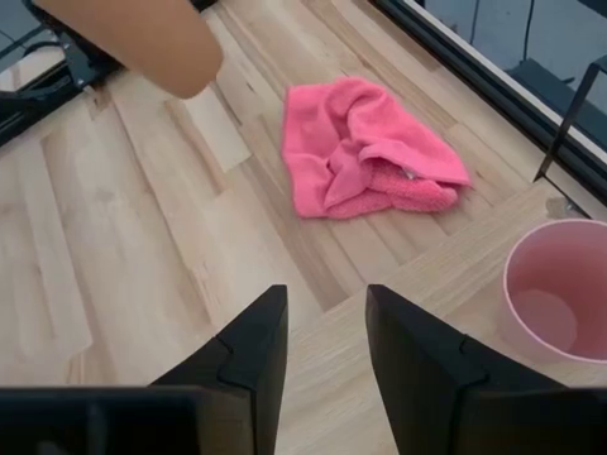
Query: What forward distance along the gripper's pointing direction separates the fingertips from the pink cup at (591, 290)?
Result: 0.151 meters
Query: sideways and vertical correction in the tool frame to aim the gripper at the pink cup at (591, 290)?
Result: right: 0.193 meters, then down: 0.080 meters
